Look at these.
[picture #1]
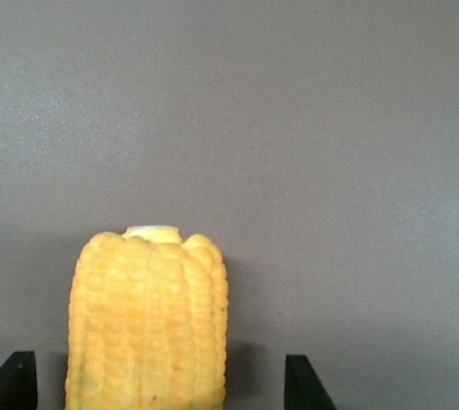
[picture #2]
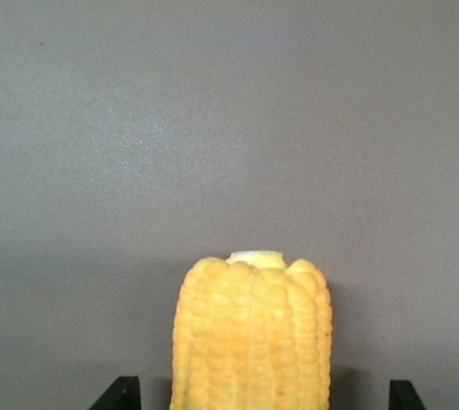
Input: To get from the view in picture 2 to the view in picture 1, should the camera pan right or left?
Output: Right
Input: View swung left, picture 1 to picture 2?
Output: Yes
